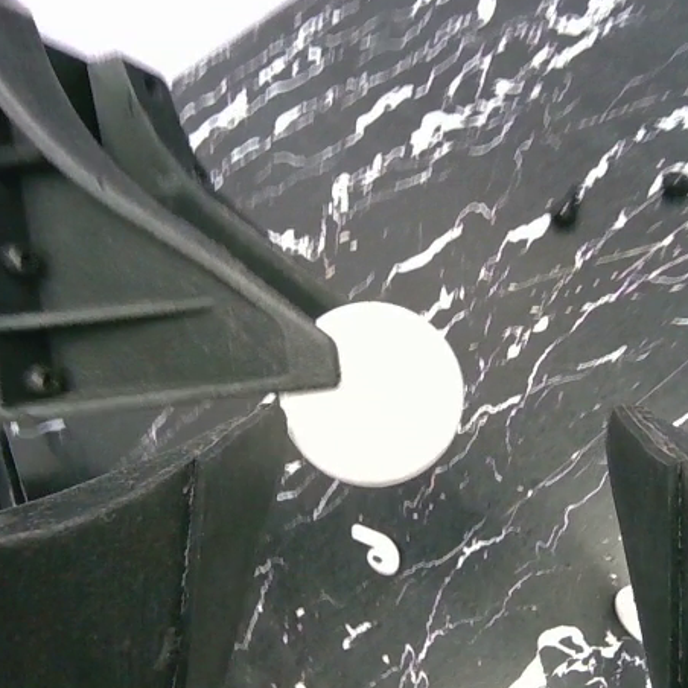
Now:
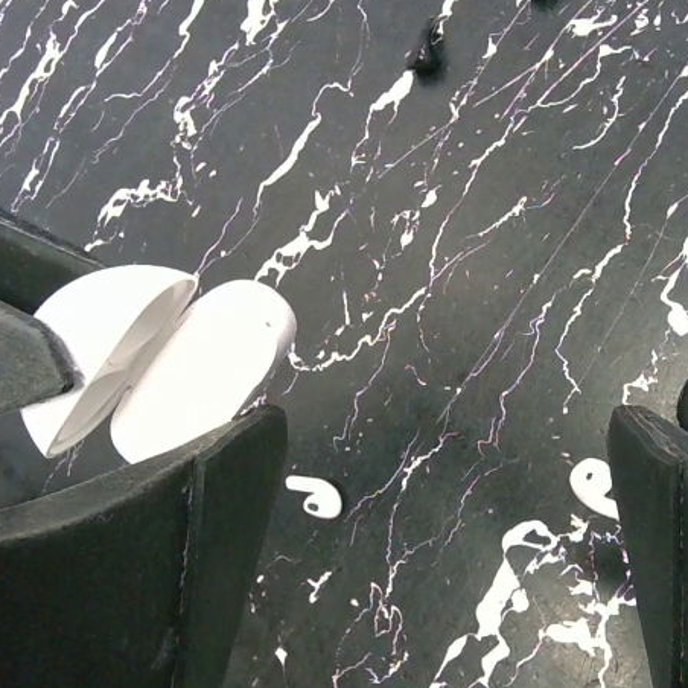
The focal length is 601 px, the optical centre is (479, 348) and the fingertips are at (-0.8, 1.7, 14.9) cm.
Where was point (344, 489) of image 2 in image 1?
[403, 551]
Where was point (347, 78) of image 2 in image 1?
[492, 207]
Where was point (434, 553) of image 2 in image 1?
[473, 633]
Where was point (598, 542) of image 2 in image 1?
[627, 663]
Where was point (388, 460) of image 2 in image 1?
[451, 537]
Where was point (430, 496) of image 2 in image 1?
[481, 580]
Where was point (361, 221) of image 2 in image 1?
[476, 326]
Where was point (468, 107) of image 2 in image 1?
[590, 262]
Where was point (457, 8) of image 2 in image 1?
[598, 183]
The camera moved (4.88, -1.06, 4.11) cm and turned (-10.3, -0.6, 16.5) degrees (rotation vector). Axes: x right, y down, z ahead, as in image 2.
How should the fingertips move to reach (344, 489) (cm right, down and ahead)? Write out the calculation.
In image 1: (403, 551)
Lens distortion: small
Without the rotation = (403, 551) rotated by (10.3, 0.6, -16.5) degrees = (456, 449)
Parallax in x = 456 - 344 = 112 px
Pixels from centre = 456 - 479 = -23 px
Depth = (focal length · move right - pixels from centre · move ahead) / parallax = (601 · 4.88 - (-23) · 4.11) / 112 = (2932.88 - (-94.53)) / 112 = 3027.41 / 112 = 27.0 cm
Right of the camera = (x - centre x) · depth / focal length = (344 - 479) · 27.0 / 601 = -6.1 cm
Down from the camera = (y - centre y) · depth / focal length = (489 - 348) · 27.0 / 601 = 6.3 cm
Offset = (right, down, depth) - fingertips = (-6.1, 6.3, 27.0) - (-0.8, 1.7, 14.9) = (-5.3, 4.6, 12.1) cm
If I closed now, would that point be between the fingertips? no
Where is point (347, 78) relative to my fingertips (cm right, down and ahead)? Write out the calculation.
In image 1: (492, 207)
Lens distortion: small
Without the rotation = (492, 207) rotated by (10.3, 0.6, -16.5) degrees = (440, 90)
Parallax in x = 440 - 347 = 93 px
Pixels from centre = 440 - 479 = -39 px
Depth = (focal length · move right - pixels from centre · move ahead) / parallax = (601 · 4.88 - (-39) · 4.11) / 93 = (2932.88 - (-160.29)) / 93 = 3093.17 / 93 = 33.3 cm
Right of the camera = (x - centre x) · depth / focal length = (347 - 479) · 33.3 / 601 = -7.3 cm
Down from the camera = (y - centre y) · depth / focal length = (78 - 348) · 33.3 / 601 = -15.0 cm
Offset = (right, down, depth) - fingertips = (-7.3, -15.0, 33.3) - (-0.8, 1.7, 14.9) = (-6.5, -16.7, 18.4) cm
If I closed now, would that point be between the fingertips? no
